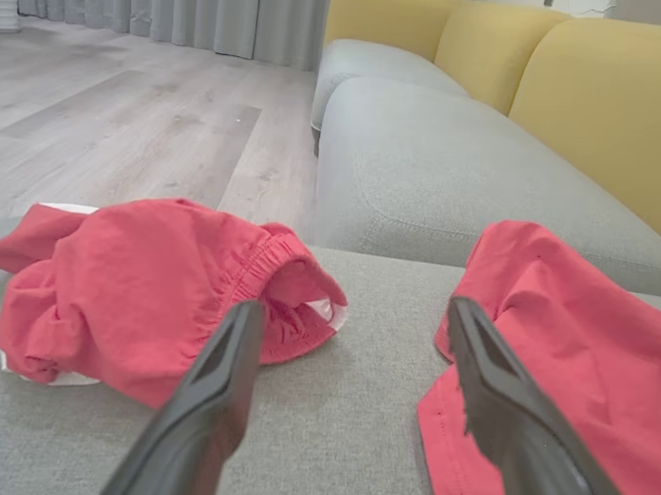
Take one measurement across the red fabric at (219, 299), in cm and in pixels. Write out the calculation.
Actual size ≈ 18.6 cm
Edges: (1, 309), (343, 294)
Size in pixels = √((343 - 1)² + (309 - 294)²) = 342 px
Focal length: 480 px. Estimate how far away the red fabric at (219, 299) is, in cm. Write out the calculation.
Distance from the camera = focal length × actual size / size in pixels = 480 × 18.6 / 342 = 26.1 cm
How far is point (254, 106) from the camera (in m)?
2.317
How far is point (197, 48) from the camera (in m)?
3.427
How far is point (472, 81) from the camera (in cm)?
198.5
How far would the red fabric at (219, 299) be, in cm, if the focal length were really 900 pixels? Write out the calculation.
Distance from the camera = focal length × actual size / size in pixels = 900 × 18.6 / 342 = 48.9 cm
